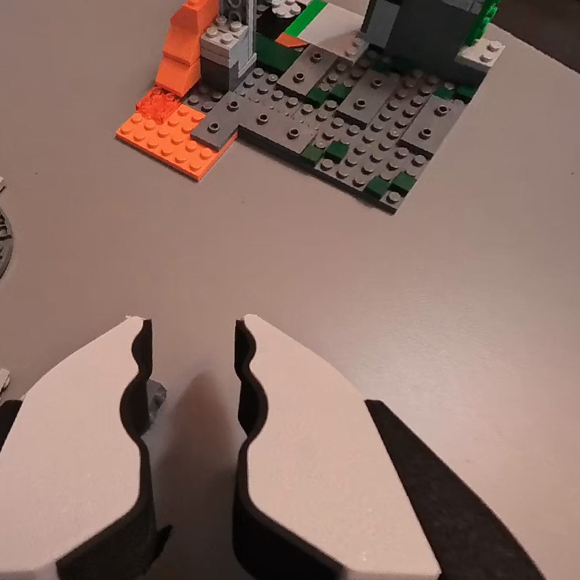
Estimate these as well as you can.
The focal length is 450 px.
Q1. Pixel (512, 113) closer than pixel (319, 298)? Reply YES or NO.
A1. NO

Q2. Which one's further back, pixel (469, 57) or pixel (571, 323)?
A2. Pixel (469, 57)

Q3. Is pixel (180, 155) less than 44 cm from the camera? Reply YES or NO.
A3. YES

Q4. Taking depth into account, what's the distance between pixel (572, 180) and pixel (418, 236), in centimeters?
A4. 8 cm

